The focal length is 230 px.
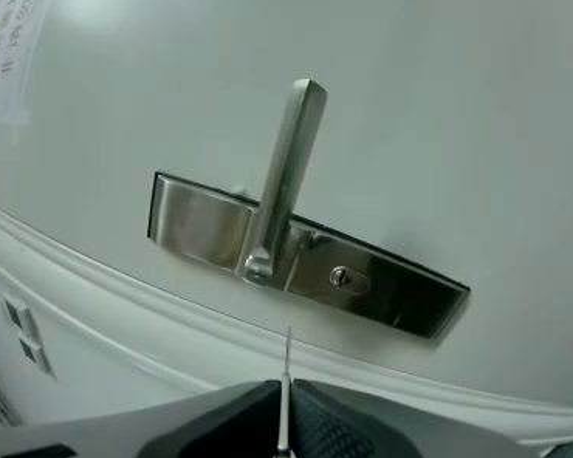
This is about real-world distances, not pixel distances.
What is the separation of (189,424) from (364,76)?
23.6 cm

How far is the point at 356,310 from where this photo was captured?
8.20 inches

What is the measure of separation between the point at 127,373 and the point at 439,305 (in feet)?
1.438

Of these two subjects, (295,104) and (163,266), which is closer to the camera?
(295,104)

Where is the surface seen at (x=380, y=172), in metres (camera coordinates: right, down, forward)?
(0.078, -0.048, 0.189)

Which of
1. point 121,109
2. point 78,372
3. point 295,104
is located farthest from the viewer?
point 78,372

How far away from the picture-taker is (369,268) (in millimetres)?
197

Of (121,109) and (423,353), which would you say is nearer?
(121,109)

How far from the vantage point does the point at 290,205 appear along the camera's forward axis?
14.3cm

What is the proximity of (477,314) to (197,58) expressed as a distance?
0.378m

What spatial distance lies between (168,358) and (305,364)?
166 mm

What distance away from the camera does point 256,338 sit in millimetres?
237

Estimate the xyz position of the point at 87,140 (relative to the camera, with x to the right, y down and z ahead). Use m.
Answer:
(-0.215, -0.106, 0.208)

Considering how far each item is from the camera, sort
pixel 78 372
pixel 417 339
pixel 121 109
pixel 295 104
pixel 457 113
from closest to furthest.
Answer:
pixel 295 104 → pixel 457 113 → pixel 121 109 → pixel 417 339 → pixel 78 372

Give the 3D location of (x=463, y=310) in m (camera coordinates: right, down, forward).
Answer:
(0.193, 0.081, 0.207)

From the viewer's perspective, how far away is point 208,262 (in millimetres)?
215

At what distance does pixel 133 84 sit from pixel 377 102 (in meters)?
0.221

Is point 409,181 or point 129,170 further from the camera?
point 129,170

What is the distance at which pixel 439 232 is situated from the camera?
0.194 metres

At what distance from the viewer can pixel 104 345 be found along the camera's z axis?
0.773 ft

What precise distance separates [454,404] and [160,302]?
0.414m

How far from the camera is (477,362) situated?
21.9 centimetres

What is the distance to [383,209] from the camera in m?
0.195
